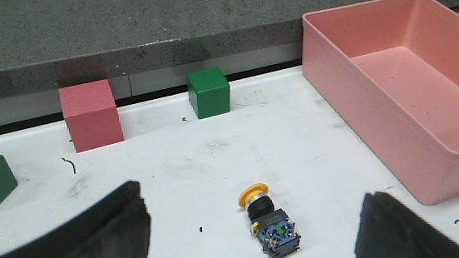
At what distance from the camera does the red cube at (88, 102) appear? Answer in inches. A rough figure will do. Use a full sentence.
Along the camera's viewing axis, the red cube at (88, 102) is 20 in out.
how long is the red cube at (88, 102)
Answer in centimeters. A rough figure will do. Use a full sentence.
Measured end to end, the red cube at (88, 102) is approximately 8 cm.
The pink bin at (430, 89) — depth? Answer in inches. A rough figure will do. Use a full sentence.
The range from the camera to the pink bin at (430, 89) is 26 in.
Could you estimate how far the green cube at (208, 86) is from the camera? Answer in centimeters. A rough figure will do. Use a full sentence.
The green cube at (208, 86) is at a depth of 55 cm.
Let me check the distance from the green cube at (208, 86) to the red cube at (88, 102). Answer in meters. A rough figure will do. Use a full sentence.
The Euclidean distance from the green cube at (208, 86) to the red cube at (88, 102) measures 0.15 m.
